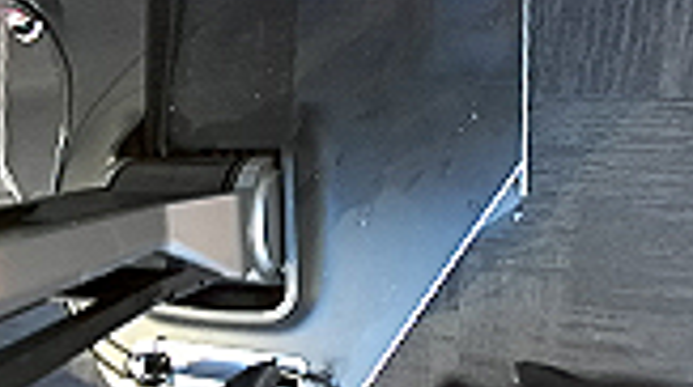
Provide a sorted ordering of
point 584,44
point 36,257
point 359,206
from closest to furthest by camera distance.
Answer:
point 36,257 → point 359,206 → point 584,44

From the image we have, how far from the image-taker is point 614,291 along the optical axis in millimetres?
644

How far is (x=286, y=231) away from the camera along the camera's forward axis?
1.259 feet

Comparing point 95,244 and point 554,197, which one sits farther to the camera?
point 554,197

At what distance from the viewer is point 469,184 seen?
37.9 cm

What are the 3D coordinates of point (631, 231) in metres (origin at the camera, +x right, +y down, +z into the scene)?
(0.475, 0.064, 0.631)

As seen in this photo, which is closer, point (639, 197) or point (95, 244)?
point (95, 244)

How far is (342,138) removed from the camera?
403 mm

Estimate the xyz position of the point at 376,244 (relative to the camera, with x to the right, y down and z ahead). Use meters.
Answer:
(0.032, 0.054, 0.397)

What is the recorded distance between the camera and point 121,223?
21.6 cm

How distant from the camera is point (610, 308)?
2.127 feet

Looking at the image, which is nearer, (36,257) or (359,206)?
(36,257)

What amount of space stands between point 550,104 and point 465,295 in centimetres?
36.2

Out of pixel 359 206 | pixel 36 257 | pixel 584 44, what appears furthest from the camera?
pixel 584 44

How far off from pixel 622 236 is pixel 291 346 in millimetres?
577

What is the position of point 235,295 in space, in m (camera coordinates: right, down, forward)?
(-0.134, 0.124, 0.443)

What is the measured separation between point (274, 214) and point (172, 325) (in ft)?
0.700

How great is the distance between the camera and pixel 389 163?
0.394 m

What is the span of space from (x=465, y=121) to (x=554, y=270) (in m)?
0.419

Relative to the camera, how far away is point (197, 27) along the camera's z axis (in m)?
0.478

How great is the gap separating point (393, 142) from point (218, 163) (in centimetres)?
17.9

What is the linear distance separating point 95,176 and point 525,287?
0.695m

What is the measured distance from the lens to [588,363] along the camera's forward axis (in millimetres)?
662
